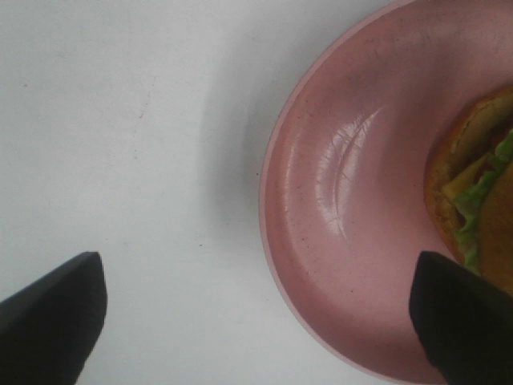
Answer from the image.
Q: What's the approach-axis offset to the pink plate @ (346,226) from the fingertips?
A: I'd say 4.0in.
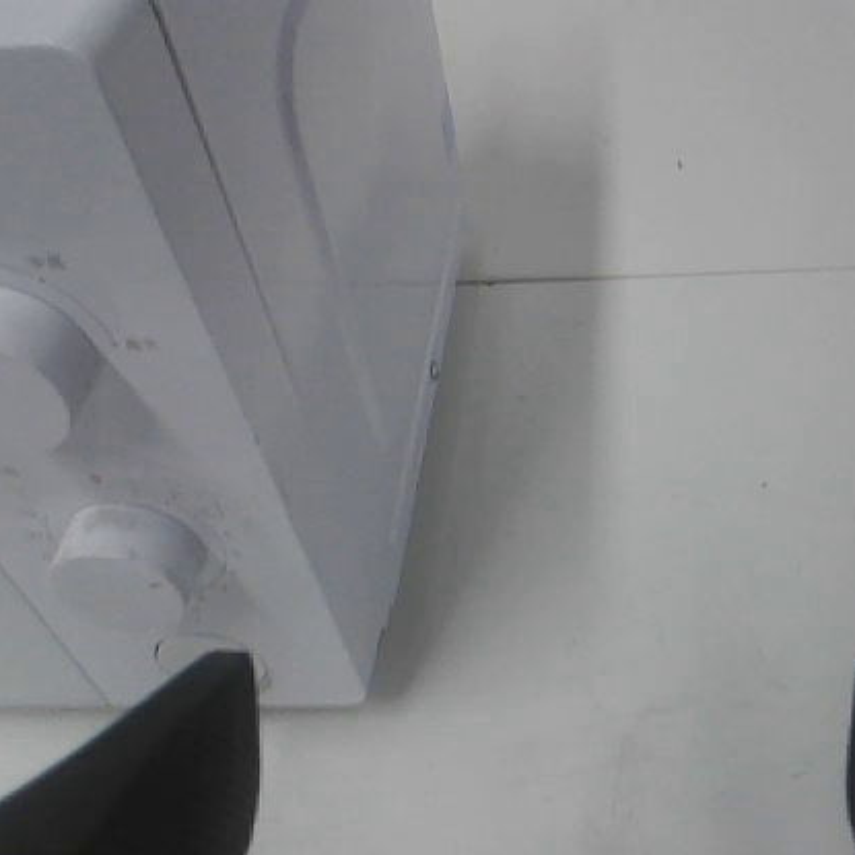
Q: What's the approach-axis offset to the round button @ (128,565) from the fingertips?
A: I'd say 5.8in.
